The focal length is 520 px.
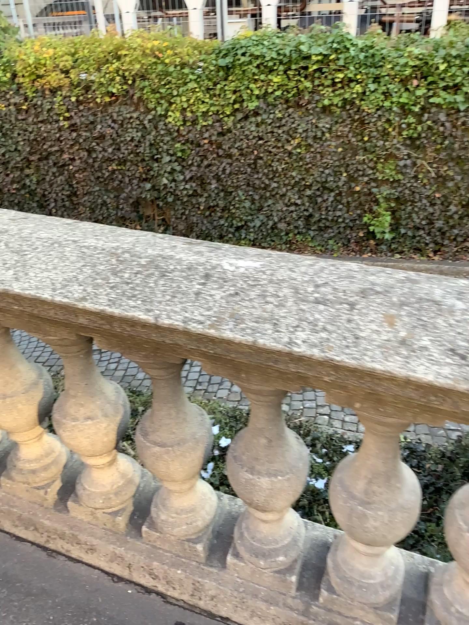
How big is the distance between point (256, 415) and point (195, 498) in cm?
44

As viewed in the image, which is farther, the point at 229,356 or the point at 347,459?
the point at 347,459

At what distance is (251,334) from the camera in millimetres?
860

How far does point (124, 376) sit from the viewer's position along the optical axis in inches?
174

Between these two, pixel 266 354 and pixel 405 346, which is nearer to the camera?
pixel 405 346

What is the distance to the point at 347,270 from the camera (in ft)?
3.28

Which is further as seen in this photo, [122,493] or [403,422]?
[122,493]

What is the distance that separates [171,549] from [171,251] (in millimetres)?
893

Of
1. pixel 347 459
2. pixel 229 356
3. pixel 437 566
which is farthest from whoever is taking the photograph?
pixel 437 566

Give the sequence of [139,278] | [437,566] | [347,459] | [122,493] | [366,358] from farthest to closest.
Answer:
[122,493] > [437,566] > [347,459] > [139,278] > [366,358]

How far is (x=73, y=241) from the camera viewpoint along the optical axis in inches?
44.7

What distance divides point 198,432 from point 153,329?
1.67ft

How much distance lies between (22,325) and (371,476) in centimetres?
86

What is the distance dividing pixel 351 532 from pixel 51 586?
0.98 m

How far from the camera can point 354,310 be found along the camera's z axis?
892 mm

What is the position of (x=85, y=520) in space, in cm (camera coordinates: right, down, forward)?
(-44, 64, 155)

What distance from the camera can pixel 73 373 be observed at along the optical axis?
1.34 meters

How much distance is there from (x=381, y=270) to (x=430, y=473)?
2.23 m

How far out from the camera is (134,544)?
1511mm

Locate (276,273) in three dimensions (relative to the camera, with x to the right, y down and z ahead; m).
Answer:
(0.08, -0.06, 1.00)

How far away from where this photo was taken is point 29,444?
1563 millimetres

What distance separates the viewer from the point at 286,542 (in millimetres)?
1373

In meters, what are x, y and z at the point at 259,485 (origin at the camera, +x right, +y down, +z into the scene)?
(0.06, 0.42, 1.20)
